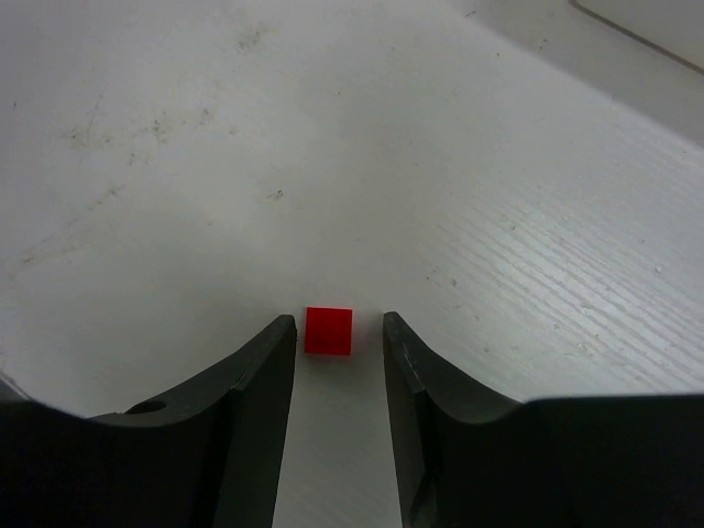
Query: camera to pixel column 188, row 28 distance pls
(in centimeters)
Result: 17.0
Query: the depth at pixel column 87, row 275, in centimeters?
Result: 16.4
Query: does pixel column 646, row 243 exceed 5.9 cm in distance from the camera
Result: yes
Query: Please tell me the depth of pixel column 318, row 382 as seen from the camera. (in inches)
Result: 6.0
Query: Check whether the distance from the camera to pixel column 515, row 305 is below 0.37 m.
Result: yes
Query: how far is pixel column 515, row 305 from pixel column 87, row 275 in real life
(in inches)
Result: 6.2
